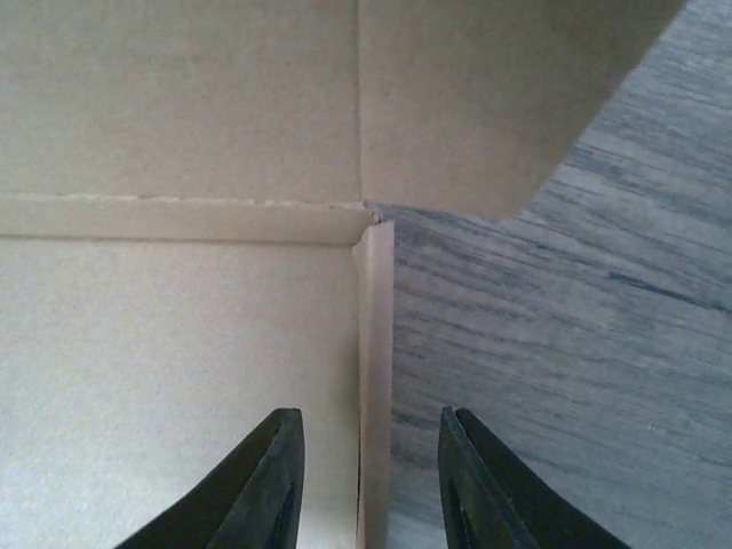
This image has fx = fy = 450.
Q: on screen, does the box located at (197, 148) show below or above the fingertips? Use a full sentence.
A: In the picture, the box located at (197, 148) is above the fingertips.
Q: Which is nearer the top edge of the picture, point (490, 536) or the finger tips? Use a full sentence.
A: The finger tips are nearer the top of the picture than point (490, 536).
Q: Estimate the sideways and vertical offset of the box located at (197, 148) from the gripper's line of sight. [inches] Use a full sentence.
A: Relative to where the gripper currently aims, the box located at (197, 148) lies 1.8 inches to the left and 2.0 inches up.
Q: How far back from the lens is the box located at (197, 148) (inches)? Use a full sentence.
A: The distance from the camera to the box located at (197, 148) is 4.7 inches.
